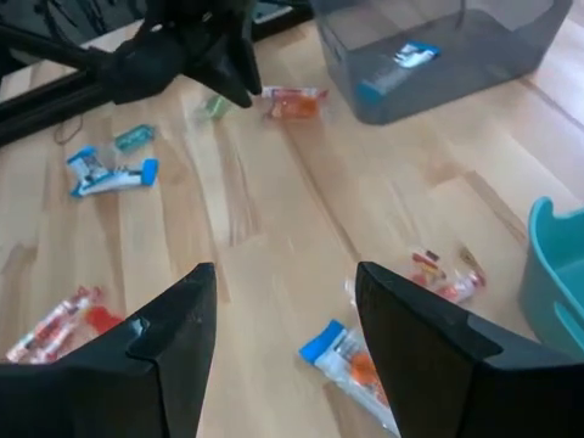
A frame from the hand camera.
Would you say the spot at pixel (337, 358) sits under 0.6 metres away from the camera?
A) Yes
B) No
A) Yes
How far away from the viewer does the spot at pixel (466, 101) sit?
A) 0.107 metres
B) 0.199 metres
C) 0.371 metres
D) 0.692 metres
C) 0.371 metres
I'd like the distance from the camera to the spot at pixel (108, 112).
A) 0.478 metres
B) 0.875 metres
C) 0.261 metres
A) 0.478 metres
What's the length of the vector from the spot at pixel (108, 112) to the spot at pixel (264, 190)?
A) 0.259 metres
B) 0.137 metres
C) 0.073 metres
A) 0.259 metres
